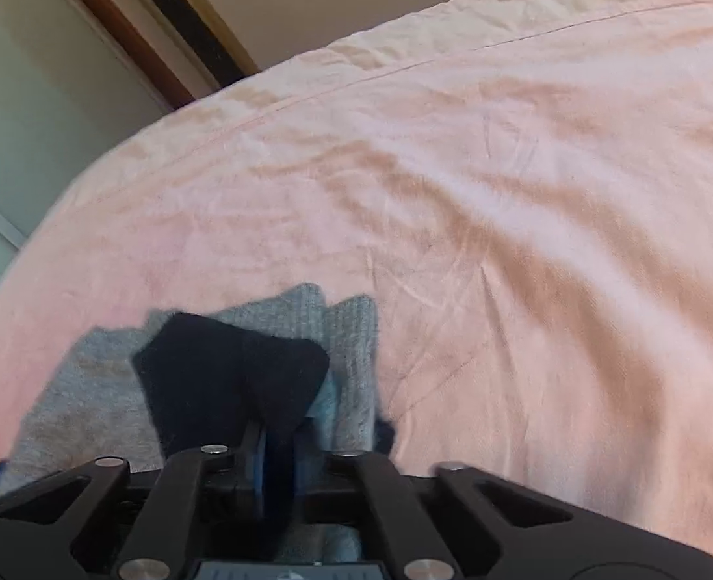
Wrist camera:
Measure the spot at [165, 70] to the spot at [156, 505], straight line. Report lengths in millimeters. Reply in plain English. approx 1533 mm
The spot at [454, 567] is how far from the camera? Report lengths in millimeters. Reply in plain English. Depth: 58 mm.
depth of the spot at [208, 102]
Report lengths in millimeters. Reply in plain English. Roughly 535 mm.
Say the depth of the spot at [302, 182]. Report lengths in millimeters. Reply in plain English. It's roughly 298 mm from the lens.
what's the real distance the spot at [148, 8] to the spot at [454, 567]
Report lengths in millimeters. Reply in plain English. Looks like 1259 mm.
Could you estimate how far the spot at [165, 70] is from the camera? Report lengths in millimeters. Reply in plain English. I'd say 1307 mm.
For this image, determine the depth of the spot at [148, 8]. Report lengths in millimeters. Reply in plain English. The depth is 955 mm.
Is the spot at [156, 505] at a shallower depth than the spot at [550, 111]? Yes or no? Yes
